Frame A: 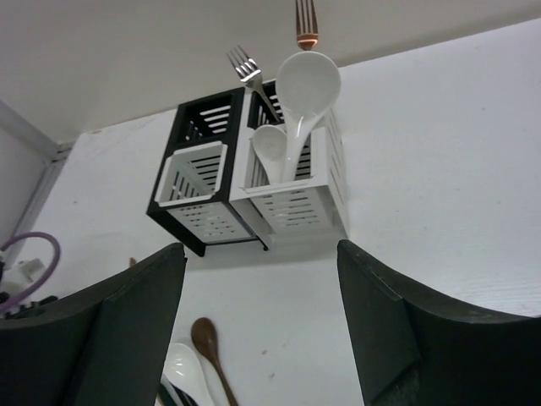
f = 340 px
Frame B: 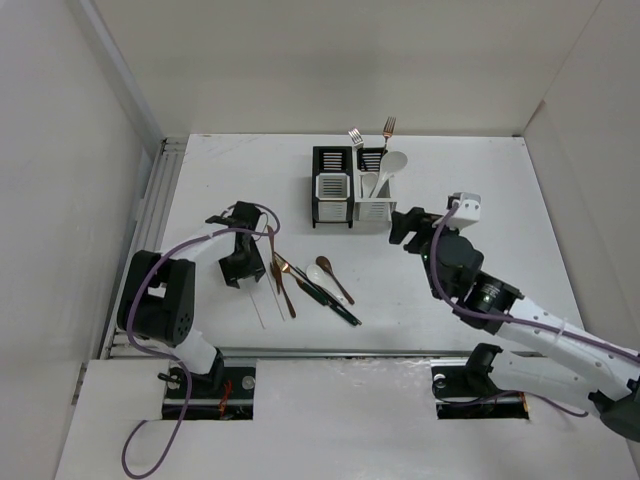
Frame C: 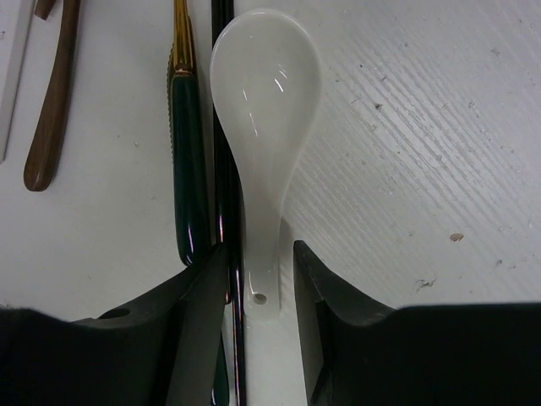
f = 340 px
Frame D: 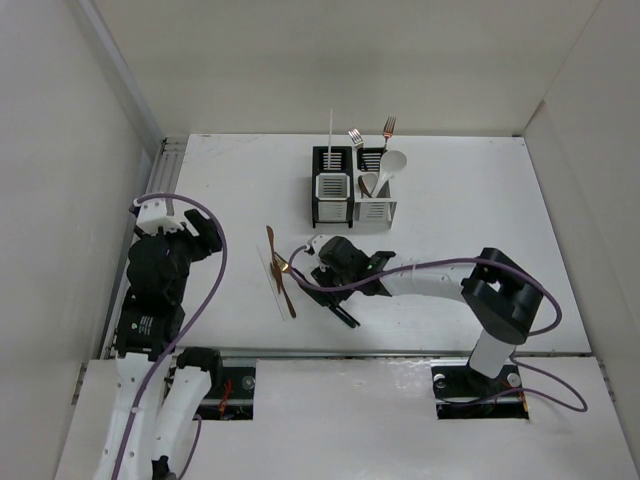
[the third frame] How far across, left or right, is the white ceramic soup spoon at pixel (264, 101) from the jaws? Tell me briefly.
Roughly 0.2 centimetres right for the white ceramic soup spoon at pixel (264, 101).

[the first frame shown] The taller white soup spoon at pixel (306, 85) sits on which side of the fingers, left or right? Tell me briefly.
Right!

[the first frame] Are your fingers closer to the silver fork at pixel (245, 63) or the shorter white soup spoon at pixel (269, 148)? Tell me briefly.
The shorter white soup spoon, it's closer.

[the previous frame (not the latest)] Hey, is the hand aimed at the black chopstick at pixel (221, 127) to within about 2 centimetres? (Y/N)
N.

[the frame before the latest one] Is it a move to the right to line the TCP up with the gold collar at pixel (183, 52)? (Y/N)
N.

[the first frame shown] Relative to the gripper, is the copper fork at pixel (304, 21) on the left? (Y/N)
N.

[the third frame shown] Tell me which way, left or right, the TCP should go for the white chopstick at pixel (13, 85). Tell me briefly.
That's left.

